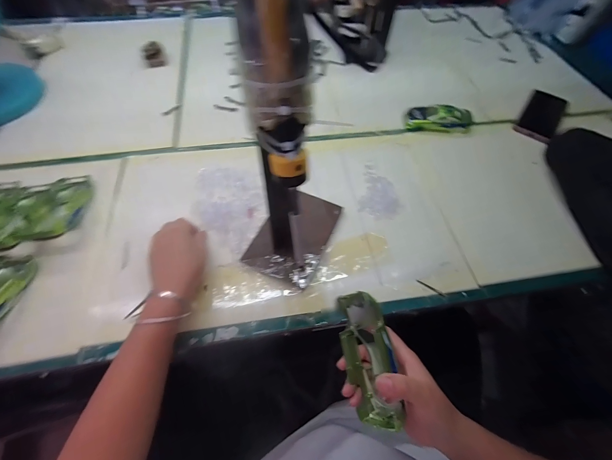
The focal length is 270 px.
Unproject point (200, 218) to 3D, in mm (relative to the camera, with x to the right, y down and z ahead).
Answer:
(-163, -17, 411)

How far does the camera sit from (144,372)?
0.271 meters

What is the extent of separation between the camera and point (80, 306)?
0.346 metres

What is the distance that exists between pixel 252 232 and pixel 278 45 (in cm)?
28.5

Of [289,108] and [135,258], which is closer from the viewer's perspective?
[289,108]

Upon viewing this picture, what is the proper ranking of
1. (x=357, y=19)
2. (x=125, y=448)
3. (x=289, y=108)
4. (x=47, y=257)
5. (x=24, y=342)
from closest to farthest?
(x=289, y=108)
(x=125, y=448)
(x=24, y=342)
(x=47, y=257)
(x=357, y=19)

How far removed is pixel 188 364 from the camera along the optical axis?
62.5cm

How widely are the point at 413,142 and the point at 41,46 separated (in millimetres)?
868

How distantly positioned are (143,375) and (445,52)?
826 mm

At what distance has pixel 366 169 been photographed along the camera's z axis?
0.475 metres

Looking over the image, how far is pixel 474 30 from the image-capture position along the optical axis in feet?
2.432

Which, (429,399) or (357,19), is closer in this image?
(429,399)

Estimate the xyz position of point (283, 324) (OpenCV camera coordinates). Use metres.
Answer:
(-0.029, 0.121, 0.343)

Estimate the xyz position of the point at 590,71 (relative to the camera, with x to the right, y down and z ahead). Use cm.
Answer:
(70.3, -39.2, 66.0)

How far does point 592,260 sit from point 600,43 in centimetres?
59.0

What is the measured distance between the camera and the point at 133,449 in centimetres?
24.1

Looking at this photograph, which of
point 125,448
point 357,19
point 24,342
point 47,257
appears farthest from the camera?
point 357,19

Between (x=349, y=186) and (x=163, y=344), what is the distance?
0.349 meters

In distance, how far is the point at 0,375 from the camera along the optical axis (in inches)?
11.82

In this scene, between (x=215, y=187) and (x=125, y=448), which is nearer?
(x=125, y=448)

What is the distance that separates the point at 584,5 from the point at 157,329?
1.126 metres

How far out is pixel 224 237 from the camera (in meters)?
0.399

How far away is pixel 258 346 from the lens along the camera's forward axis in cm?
71.9
